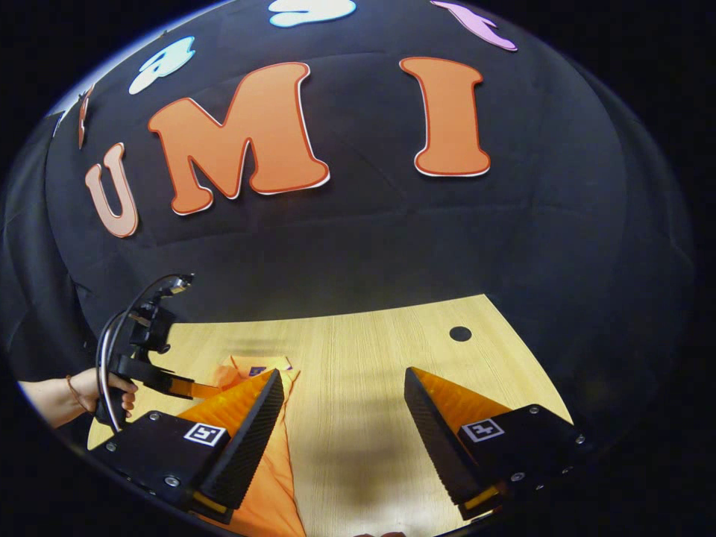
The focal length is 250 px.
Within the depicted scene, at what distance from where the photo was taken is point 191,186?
383 mm

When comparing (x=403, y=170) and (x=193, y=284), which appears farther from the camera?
(x=193, y=284)

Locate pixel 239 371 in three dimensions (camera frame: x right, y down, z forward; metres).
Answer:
(-0.268, 0.271, 0.456)

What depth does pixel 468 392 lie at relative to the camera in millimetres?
103

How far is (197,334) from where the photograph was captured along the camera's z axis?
1.941 feet

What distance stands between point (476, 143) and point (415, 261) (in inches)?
12.65

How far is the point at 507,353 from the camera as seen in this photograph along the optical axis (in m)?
0.411

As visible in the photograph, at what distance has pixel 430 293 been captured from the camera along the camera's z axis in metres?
0.597

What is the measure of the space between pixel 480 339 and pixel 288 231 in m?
0.498

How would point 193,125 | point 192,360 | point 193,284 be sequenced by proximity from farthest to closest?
point 193,284, point 192,360, point 193,125

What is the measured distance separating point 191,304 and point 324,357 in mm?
460

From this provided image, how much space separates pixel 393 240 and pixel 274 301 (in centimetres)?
35.0

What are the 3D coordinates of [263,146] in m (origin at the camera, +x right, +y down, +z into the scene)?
(-0.163, -0.251, 0.354)

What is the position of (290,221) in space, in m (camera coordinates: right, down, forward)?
(-0.133, -0.108, 0.455)

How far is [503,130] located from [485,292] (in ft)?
1.558

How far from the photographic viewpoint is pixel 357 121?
1.112 feet

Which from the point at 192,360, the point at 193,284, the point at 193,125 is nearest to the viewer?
the point at 193,125

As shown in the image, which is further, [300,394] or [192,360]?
[192,360]

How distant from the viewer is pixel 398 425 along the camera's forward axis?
1.018 feet

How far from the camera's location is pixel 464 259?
1.733 feet

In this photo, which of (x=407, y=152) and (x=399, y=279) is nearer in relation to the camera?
(x=407, y=152)

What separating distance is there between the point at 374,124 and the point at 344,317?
52.1 centimetres

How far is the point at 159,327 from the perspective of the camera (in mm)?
281
